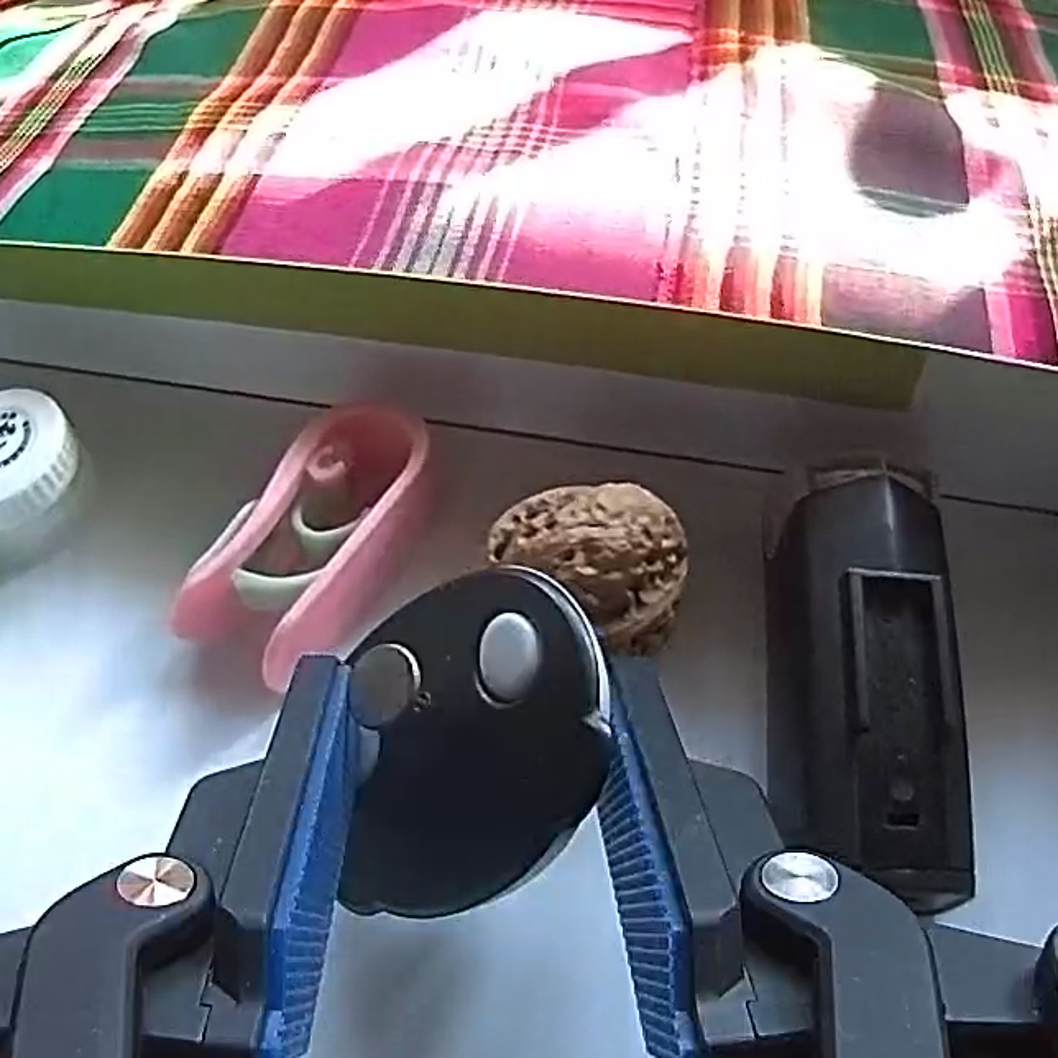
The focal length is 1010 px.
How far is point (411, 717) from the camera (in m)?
0.11
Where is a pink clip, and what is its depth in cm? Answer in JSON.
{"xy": [337, 513], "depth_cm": 15.9}
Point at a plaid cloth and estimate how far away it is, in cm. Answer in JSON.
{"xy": [758, 69], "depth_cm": 24.5}
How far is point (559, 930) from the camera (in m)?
0.13
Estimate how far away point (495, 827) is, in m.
0.11
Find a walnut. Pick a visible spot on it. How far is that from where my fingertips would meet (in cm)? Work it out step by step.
Where the fingertips would meet: at (470, 713), depth ≈ 12.9 cm
Walnut: at (611, 544), depth ≈ 13.2 cm
Forward = object depth - fingertip depth = 13.2 - 12.9 = 0.3 cm
Right of the fingertips ≈ 1.9 cm
Down from the fingertips ≈ -2.2 cm
Total distance = √(forward² + right² + down²) = √(0.3² + 1.9² + (-2.2)²) = 2.9 cm
